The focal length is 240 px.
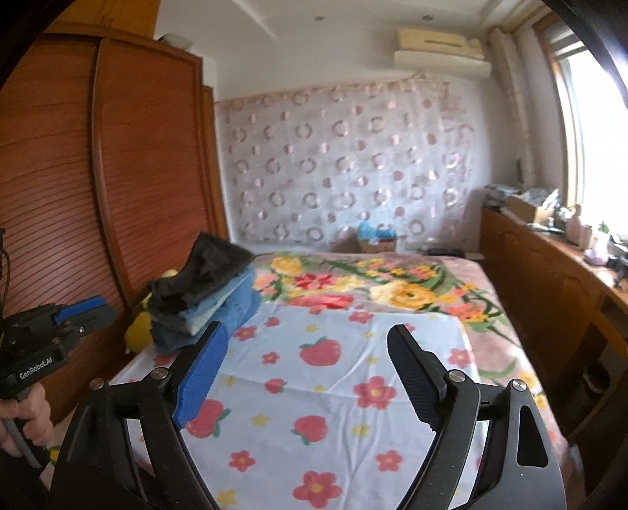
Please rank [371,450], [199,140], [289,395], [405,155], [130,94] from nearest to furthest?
[371,450] → [289,395] → [130,94] → [199,140] → [405,155]

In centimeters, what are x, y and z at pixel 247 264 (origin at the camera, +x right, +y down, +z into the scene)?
(-13.1, 1.0, 52.5)

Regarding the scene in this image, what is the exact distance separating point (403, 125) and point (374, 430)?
2072 millimetres

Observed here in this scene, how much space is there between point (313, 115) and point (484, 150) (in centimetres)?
156.1

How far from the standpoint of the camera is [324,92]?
171.4cm

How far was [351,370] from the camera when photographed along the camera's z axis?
0.39 metres

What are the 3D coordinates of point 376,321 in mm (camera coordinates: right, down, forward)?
(149, 134, 500)

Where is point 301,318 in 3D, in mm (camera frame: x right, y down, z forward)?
(-13, 133, 541)

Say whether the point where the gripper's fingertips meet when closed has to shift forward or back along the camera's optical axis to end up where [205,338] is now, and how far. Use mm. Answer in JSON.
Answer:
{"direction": "back", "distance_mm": 30}

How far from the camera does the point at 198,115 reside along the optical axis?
1109 mm

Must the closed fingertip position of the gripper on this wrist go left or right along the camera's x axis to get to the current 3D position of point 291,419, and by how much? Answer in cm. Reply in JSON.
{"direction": "left", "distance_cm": 2.5}

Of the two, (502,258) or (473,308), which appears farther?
(502,258)

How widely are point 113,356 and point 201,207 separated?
3.019ft

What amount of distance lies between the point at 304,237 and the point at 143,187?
1599 millimetres

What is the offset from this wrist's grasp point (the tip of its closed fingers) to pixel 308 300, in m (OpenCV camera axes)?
(0.003, 0.148, 0.974)

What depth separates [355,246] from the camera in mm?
2193

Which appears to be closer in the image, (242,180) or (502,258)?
(502,258)

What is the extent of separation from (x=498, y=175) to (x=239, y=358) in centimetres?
238.4

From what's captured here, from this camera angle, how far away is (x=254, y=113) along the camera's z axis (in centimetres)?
190.9

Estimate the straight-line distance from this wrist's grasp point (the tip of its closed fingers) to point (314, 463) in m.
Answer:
0.25

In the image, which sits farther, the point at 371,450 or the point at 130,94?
the point at 130,94

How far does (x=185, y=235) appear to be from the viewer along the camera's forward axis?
1.15 meters

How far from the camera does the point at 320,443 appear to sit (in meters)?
0.26

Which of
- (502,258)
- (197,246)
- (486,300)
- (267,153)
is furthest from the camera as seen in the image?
(267,153)

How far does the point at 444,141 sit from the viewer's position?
1609mm

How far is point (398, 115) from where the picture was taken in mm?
1644

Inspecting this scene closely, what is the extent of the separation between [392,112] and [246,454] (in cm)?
219.6
